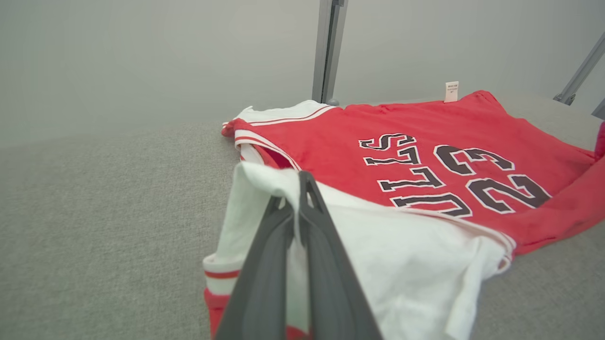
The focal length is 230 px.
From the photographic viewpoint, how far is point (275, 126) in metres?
0.28

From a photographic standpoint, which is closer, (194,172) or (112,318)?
(112,318)

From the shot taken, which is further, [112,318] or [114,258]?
[114,258]

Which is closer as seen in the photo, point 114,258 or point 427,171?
point 114,258

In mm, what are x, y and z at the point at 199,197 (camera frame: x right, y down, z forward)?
(-87, 28, 194)

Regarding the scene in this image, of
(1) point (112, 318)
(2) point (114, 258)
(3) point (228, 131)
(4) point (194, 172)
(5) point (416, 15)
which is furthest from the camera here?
(5) point (416, 15)

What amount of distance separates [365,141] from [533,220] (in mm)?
160

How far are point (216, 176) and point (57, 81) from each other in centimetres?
52.9

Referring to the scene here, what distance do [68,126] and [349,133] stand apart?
2.137ft

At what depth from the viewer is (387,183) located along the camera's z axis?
0.21 metres

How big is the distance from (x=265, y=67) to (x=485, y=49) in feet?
2.19

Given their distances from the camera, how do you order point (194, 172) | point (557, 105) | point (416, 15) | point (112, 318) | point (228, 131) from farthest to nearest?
point (416, 15) > point (557, 105) > point (228, 131) > point (194, 172) > point (112, 318)

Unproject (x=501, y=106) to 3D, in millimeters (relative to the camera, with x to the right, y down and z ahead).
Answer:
(326, -95, 368)

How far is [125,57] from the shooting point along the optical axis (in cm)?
46.5

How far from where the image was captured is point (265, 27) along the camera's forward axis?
0.50 metres

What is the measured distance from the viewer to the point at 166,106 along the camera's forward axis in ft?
1.80

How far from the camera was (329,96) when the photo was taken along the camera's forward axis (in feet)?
2.14

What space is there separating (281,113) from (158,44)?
14.15 inches

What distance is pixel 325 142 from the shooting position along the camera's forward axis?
0.26m

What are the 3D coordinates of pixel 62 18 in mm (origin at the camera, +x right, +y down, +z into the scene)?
(-445, -273, 396)

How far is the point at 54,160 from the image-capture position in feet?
0.78

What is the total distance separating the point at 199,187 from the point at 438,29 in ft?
2.36

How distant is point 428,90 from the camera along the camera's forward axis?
0.73m
